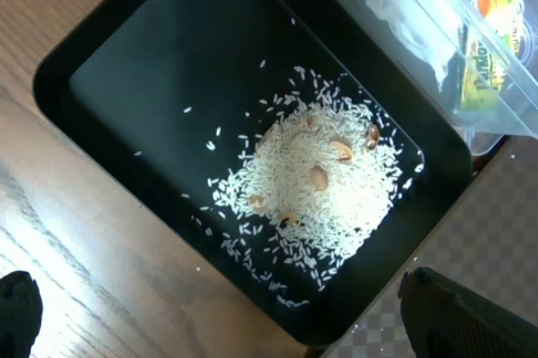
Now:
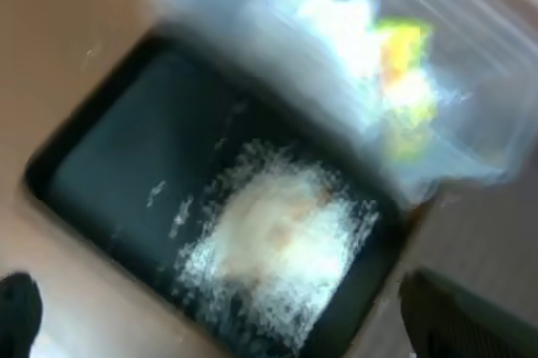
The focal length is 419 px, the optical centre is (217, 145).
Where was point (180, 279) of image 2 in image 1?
[204, 208]
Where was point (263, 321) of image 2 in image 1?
[288, 260]
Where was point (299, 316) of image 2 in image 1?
[326, 259]
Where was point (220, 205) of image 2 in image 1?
[258, 135]
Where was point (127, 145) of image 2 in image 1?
[159, 53]
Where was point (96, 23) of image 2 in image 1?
out of view
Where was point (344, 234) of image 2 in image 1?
[388, 182]
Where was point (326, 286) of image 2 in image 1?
[359, 234]
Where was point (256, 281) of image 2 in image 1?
[286, 219]
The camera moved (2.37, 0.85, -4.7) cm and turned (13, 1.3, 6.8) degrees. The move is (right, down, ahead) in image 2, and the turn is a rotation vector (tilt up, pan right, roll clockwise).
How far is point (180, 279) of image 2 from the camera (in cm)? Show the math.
Same point in image 1: (204, 208)
Lens distortion: small
Without the rotation = (204, 208) rotated by (-13, -1.3, -6.8) degrees = (207, 312)
Disparity in y = 312 - 279 = 33 px
Pixels from centre = 312 - 145 = 167 px
Depth = (focal length * move down - pixels from centre * move ahead) / disparity = (419 * 0.85 - 167 * (-4.7)) / 33 = (356.15 - (-784.9)) / 33 = 1141.05 / 33 = 34.6 cm
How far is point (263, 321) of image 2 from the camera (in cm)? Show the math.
Same point in image 1: (288, 260)
Lens distortion: small
Without the rotation = (288, 260) rotated by (-13, -1.3, -6.8) degrees = (305, 360)
Disparity in x = 305 - 263 = 42 px
Pixels from centre = 305 - 217 = 88 px
Depth = (focal length * move right - pixels from centre * move ahead) / disparity = (419 * 2.37 - 88 * (-4.7)) / 42 = (993.03 - (-413.6)) / 42 = 1406.63 / 42 = 33.5 cm
